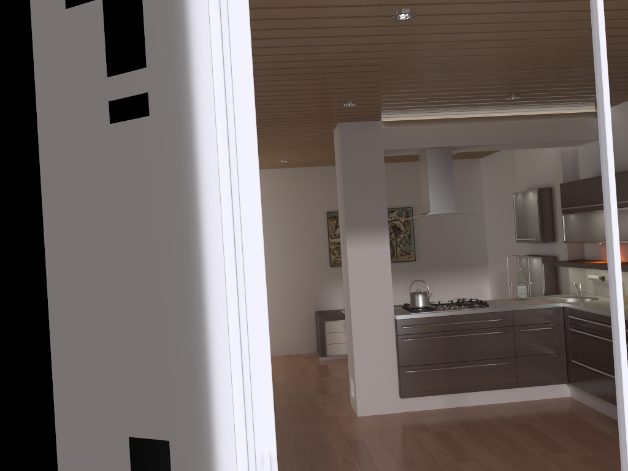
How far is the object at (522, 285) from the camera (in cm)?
544.9
